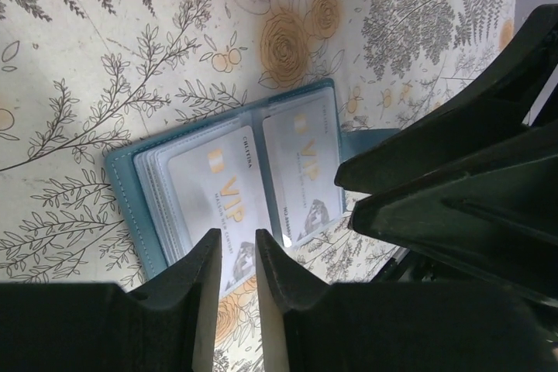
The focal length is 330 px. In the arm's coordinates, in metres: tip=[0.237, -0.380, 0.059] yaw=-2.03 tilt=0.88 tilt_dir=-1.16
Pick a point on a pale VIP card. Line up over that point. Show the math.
Pale VIP card: pixel (214, 170)
Going straight down, the gripper lands at: (203, 214)
Offset right in the picture ≈ 0.007 m
Offset up in the picture ≈ 0.022 m
Picture right, in the arm's axes = (cos(yaw), sin(yaw)) = (cos(-2.03), sin(-2.03)) = (-0.443, -0.896)
Picture up, in the arm's axes = (-sin(yaw), cos(yaw)) = (0.896, -0.443)
Move = offset right × picture right + offset up × picture up = 0.007 × (-0.443, -0.896) + 0.022 × (0.896, -0.443) = (0.017, -0.016) m
New position = tip + move = (0.237, -0.380) + (0.017, -0.016) = (0.254, -0.396) m
Distance to move = √(0.017² + (-0.016)²) = 0.023 m
Lined up to begin with (within 0.02 m)? 0.023 ≥ 0.02, so no
